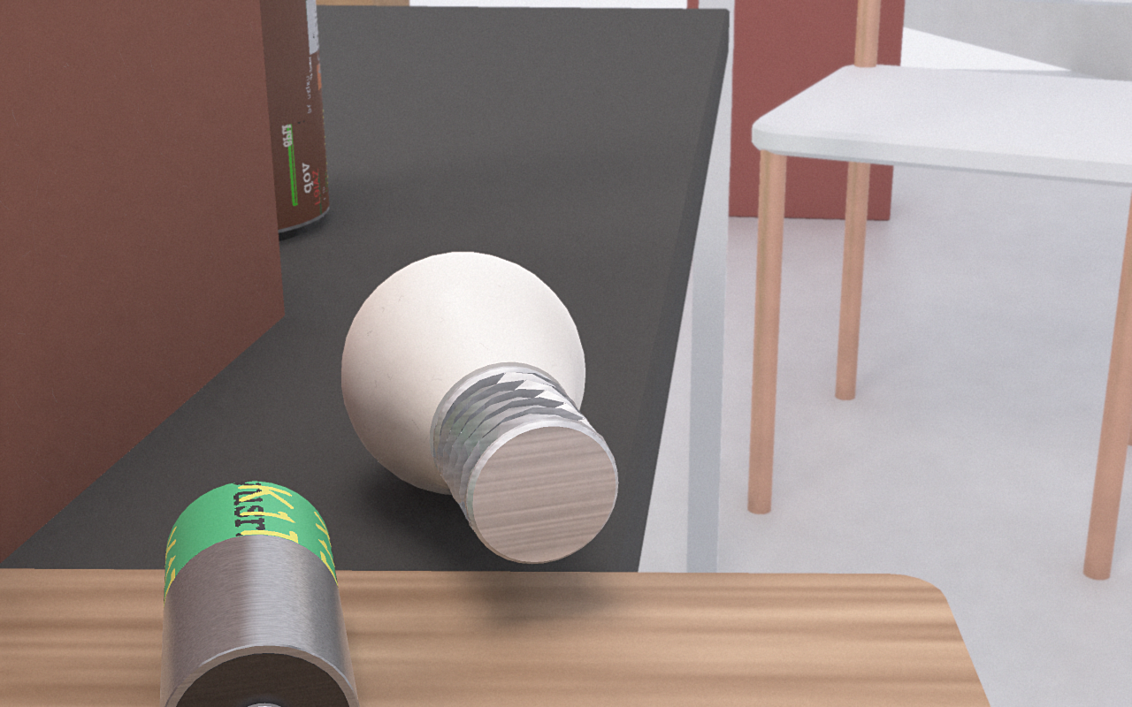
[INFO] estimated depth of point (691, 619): 24.6 cm
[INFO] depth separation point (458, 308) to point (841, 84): 154.6 cm
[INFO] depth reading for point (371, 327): 27.2 cm
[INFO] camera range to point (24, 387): 27.3 cm
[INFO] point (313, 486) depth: 29.8 cm
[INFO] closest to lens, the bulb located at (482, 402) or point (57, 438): The bulb located at (482, 402)
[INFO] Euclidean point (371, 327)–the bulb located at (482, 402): 3.5 cm
